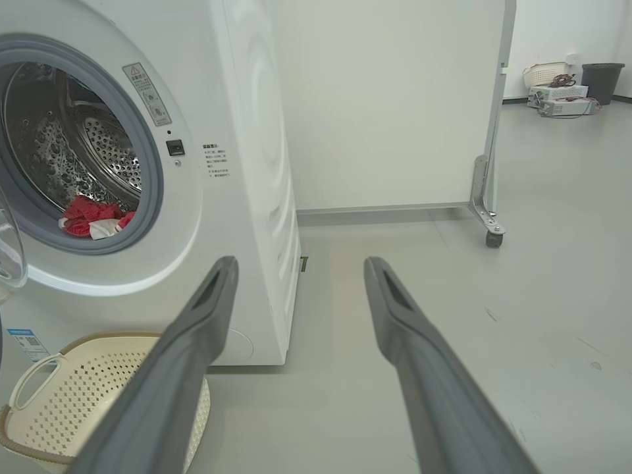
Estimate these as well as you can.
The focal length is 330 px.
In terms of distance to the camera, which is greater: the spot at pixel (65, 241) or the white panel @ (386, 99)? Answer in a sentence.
Checking the spot at pixel (65, 241) against the white panel @ (386, 99), the farther from the camera turns out to be the white panel @ (386, 99).
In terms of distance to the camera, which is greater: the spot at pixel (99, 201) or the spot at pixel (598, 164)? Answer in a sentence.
Checking the spot at pixel (99, 201) against the spot at pixel (598, 164), the farther from the camera turns out to be the spot at pixel (598, 164).
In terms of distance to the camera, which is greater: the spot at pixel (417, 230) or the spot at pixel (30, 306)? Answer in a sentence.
Checking the spot at pixel (417, 230) against the spot at pixel (30, 306), the farther from the camera turns out to be the spot at pixel (417, 230).
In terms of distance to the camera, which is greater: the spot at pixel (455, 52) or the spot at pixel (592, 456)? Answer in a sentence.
Checking the spot at pixel (455, 52) against the spot at pixel (592, 456), the farther from the camera turns out to be the spot at pixel (455, 52).
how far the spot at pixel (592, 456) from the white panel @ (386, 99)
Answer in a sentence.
The direct distance between the spot at pixel (592, 456) and the white panel @ (386, 99) works out to 867 millimetres.
